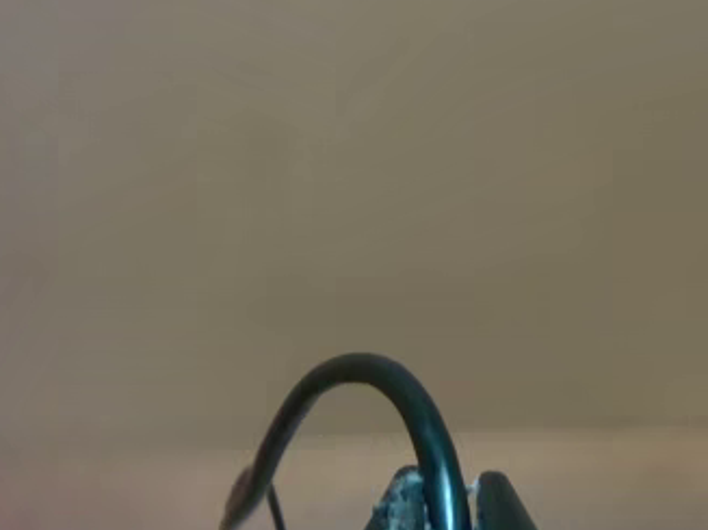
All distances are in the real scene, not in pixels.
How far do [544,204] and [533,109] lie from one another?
0.08 m

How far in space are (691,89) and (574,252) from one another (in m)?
0.15

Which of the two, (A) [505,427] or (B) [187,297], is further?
(A) [505,427]

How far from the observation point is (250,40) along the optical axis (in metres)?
0.42

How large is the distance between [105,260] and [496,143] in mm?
288

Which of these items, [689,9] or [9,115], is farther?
[9,115]

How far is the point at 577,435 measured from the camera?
2.083ft

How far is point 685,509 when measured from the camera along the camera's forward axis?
0.57 m

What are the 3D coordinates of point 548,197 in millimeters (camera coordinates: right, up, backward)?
(140, 48, -488)

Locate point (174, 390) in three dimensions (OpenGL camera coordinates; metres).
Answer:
(-0.145, -0.104, -0.615)

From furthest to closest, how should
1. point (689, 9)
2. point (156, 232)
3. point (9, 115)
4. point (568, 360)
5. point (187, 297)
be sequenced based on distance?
1. point (568, 360)
2. point (187, 297)
3. point (156, 232)
4. point (9, 115)
5. point (689, 9)

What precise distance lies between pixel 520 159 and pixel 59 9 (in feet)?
0.95

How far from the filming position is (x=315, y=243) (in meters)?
0.52

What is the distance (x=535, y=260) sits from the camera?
524mm

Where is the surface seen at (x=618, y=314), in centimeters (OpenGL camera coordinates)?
(21.9, -4.2, -55.8)

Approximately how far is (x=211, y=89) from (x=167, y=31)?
1.60 inches

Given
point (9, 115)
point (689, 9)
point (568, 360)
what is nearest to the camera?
point (689, 9)

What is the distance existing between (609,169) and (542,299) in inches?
4.93

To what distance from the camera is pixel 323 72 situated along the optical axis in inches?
17.11

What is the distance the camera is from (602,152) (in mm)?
462

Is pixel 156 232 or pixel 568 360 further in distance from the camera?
pixel 568 360

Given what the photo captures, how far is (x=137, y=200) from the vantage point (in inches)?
19.60

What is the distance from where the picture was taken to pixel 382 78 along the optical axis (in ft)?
1.43
